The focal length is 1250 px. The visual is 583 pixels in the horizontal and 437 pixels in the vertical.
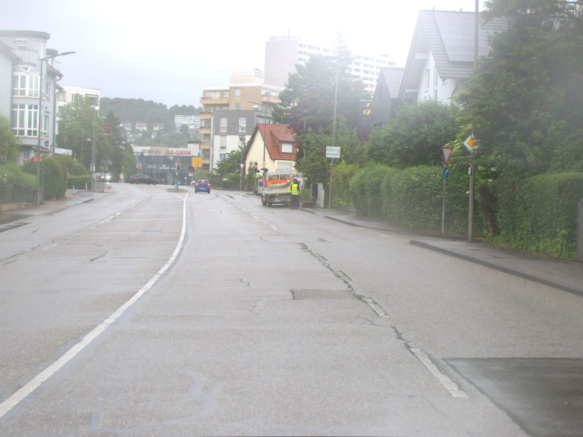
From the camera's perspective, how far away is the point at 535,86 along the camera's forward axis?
99.6 ft

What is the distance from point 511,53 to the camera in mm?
31912

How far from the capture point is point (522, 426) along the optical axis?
846 centimetres

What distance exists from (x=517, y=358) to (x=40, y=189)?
5835 centimetres

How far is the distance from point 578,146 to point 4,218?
35.4 metres

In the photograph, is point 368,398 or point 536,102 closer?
point 368,398

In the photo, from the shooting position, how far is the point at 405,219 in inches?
1960

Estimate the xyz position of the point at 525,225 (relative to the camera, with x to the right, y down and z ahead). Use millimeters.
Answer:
(5880, 179, 31322)

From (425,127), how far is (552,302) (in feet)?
103

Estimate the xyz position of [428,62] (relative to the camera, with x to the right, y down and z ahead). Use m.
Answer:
(7.83, -8.88, 71.40)

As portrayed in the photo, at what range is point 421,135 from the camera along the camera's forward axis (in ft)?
158

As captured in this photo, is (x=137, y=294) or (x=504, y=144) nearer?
(x=137, y=294)

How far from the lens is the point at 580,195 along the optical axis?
25790 mm

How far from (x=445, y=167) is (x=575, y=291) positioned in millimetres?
27347

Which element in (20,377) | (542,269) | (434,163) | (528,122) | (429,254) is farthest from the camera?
(434,163)

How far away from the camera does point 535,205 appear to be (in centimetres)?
2997

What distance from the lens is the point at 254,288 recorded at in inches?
753

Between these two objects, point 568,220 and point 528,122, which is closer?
point 568,220

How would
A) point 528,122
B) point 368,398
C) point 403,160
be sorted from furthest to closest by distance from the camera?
point 403,160, point 528,122, point 368,398

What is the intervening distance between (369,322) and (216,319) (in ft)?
5.99

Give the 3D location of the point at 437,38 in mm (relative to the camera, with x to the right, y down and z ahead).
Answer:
(8161, -10014, 69859)

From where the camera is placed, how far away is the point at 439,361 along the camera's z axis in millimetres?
11432

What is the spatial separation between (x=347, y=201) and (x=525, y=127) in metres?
39.6
